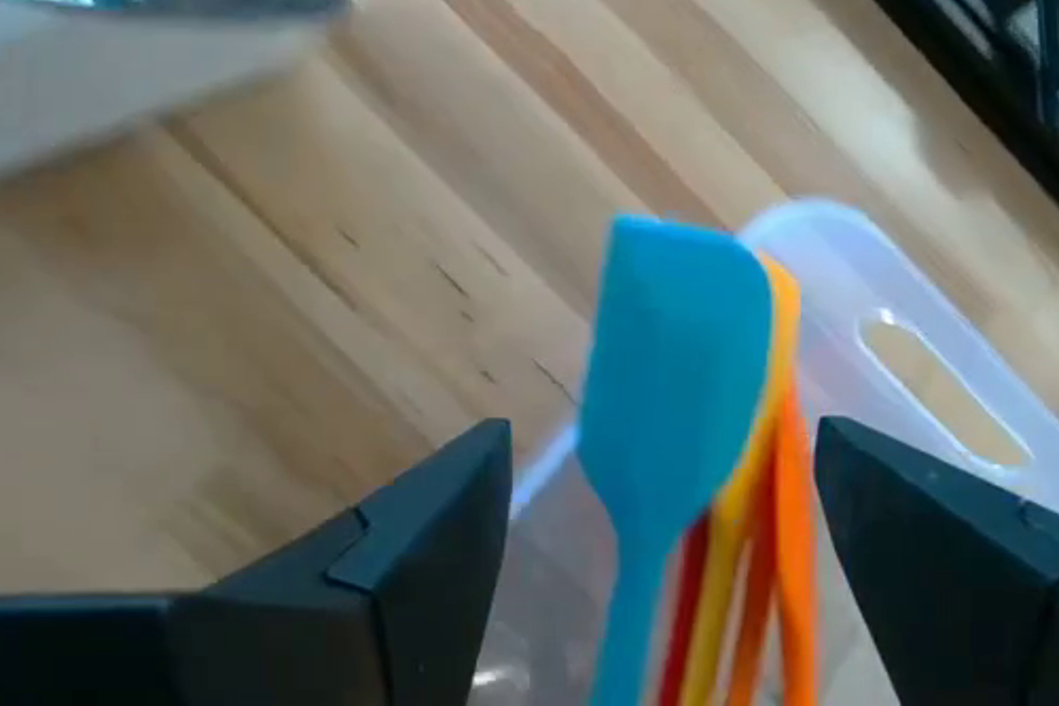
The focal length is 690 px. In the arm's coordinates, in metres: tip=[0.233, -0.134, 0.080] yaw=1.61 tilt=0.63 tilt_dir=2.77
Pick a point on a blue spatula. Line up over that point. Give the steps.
Blue spatula: at (685, 310)
Where the gripper would land: (611, 448)
Error right in the image ~ 0.012 m
Error up in the image ~ 0.028 m
Image right, in the arm's axes = (cos(yaw), sin(yaw)) = (cos(1.61), sin(1.61)) = (-0.039, 0.999)
Image up, in the arm's axes = (-sin(yaw), cos(yaw)) = (-0.999, -0.039)
Move = error right * image right + error up * image up = 0.012 * (-0.039, 0.999) + 0.028 * (-0.999, -0.039) = (-0.028, 0.011) m
New position = tip + move = (0.233, -0.134) + (-0.028, 0.011) = (0.205, -0.123) m
Distance to move = sqrt((-0.028)**2 + 0.011**2) = 0.030 m
Lined up already (within 0.02 m)? 0.030 >= 0.02, so no
